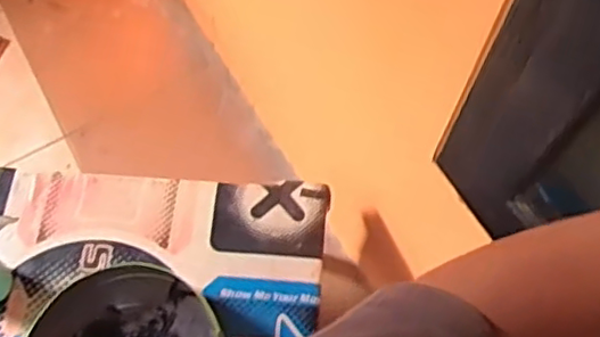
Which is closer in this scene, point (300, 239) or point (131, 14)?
point (300, 239)

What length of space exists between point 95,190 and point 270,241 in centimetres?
30.0

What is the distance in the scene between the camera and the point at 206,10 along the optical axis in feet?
5.502

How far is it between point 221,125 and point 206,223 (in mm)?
613

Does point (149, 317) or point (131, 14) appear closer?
point (149, 317)

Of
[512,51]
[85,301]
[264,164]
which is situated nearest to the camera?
[512,51]

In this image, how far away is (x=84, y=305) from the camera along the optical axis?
1023mm

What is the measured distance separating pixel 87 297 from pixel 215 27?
33.75 inches

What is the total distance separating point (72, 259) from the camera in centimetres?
109.2

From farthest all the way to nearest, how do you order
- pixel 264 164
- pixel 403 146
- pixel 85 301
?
pixel 264 164 → pixel 403 146 → pixel 85 301

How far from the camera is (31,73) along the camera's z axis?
5.656 feet

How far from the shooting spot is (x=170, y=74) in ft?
5.701

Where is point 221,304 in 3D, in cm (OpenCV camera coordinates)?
(-11.4, 19.7, 105.1)

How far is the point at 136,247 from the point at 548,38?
758 mm

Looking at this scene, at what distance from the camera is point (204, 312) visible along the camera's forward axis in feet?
3.458

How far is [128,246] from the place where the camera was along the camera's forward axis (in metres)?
1.103

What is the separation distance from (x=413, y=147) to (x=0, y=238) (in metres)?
0.703

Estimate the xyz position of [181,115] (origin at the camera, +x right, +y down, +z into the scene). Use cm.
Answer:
(-28.8, -13.2, 169.3)

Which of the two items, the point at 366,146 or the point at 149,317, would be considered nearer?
the point at 149,317

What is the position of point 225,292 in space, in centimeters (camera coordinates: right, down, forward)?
(-10.8, 18.0, 105.4)

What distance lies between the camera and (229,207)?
1111mm

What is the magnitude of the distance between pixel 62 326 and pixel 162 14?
981mm

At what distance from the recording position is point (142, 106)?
5.595 ft
